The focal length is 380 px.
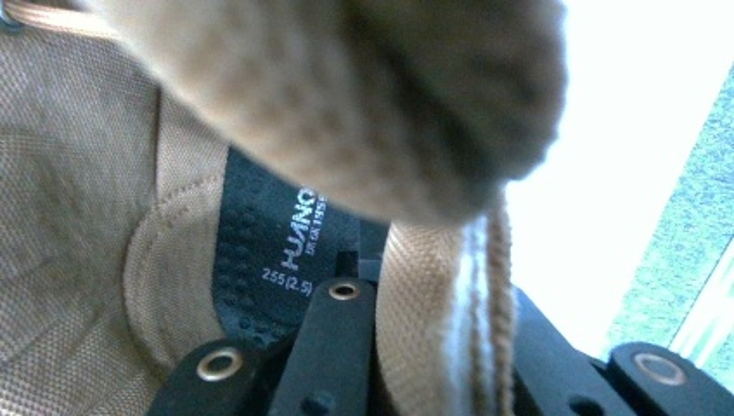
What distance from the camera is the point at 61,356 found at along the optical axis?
0.218ft

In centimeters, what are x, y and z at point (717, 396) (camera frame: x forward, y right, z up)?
(5.2, 4.8, -2.6)

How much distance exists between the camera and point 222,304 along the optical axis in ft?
0.490

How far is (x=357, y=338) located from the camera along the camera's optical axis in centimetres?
6.3

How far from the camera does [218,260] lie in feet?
0.485

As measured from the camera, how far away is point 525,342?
0.200 ft

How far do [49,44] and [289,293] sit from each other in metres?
0.104

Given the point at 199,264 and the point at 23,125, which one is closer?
the point at 23,125

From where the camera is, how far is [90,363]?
71 millimetres

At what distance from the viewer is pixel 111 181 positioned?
3.17 inches

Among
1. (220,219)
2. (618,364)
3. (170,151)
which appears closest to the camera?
(618,364)

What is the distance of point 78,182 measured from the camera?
2.82 inches

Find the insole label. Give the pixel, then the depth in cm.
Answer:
(286, 252), 14.6 cm

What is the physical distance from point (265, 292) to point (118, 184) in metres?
0.078

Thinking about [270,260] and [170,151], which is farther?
[270,260]

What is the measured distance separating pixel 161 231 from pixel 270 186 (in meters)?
0.049

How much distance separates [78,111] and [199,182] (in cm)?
6.3

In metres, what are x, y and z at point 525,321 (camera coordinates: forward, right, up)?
(0.066, 0.028, -0.020)
